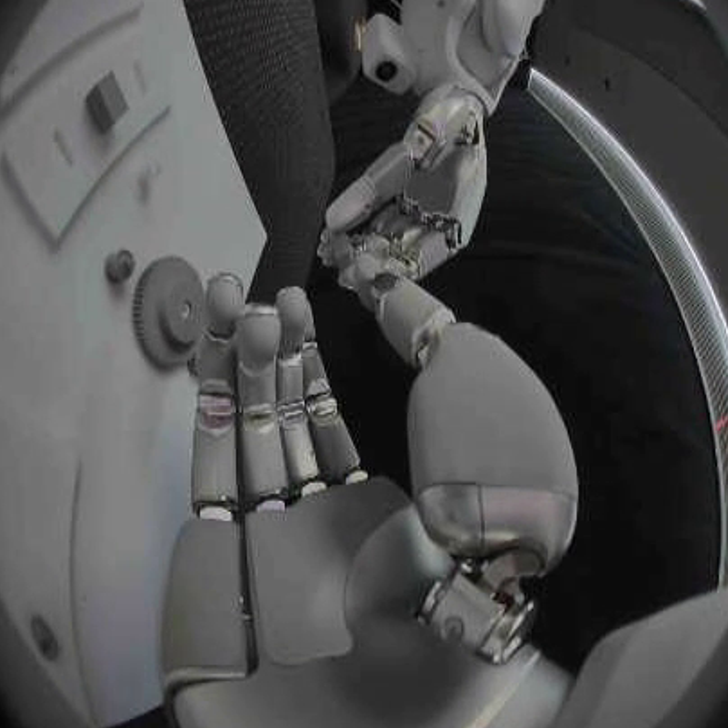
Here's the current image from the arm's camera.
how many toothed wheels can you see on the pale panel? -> just one
Is the gear at column 166, row 307 nearer than 10 centimeters to the camera or not? Return JSON. -> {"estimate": false}
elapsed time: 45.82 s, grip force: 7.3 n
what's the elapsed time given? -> the elapsed time is 45.82 s.
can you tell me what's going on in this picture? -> a grey robot hand is held open next to a pale panel with a gear and other small parts on it, with a second robot hand further back against a dark background.
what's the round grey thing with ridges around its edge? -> it's a gear.
